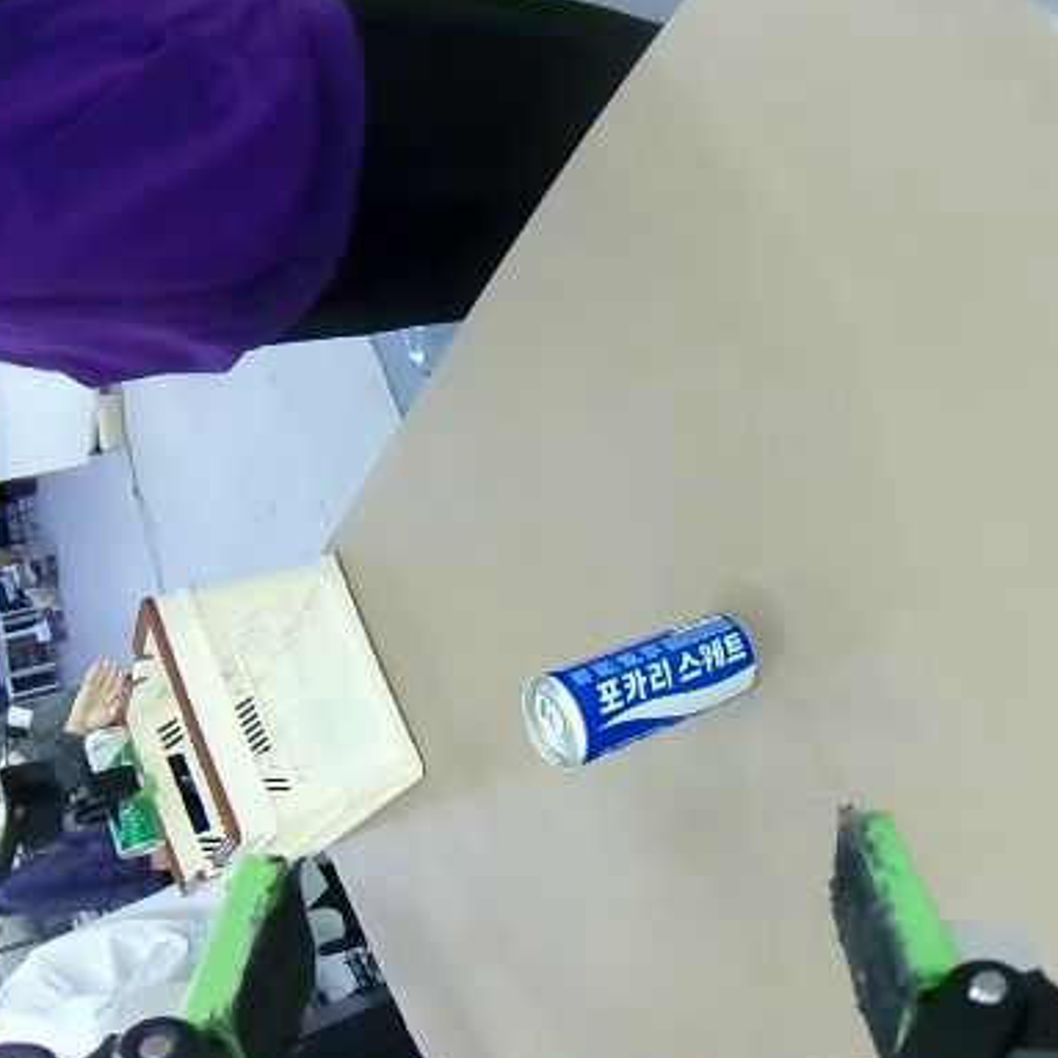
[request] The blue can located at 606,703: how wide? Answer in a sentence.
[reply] The real width of the blue can located at 606,703 is roughly 5 centimetres.
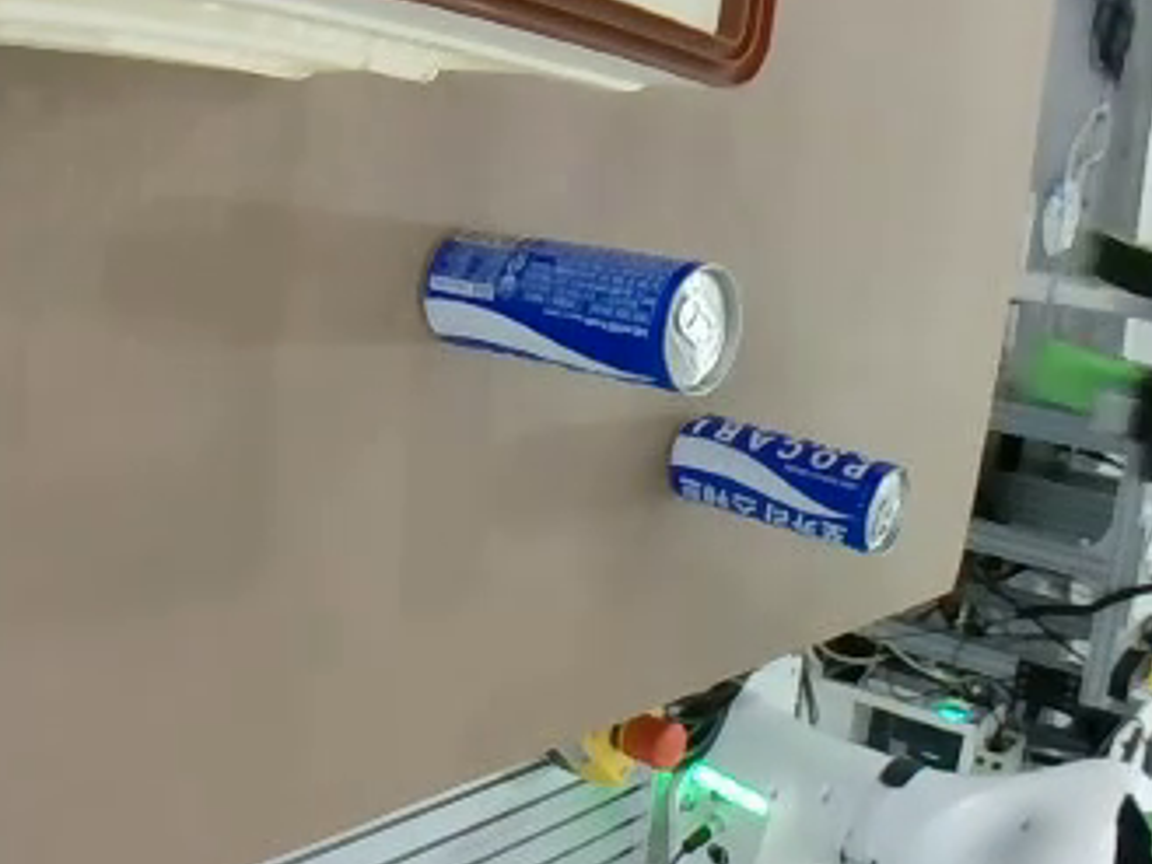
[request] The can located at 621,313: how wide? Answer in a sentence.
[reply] The real width of the can located at 621,313 is roughly 5 centimetres.
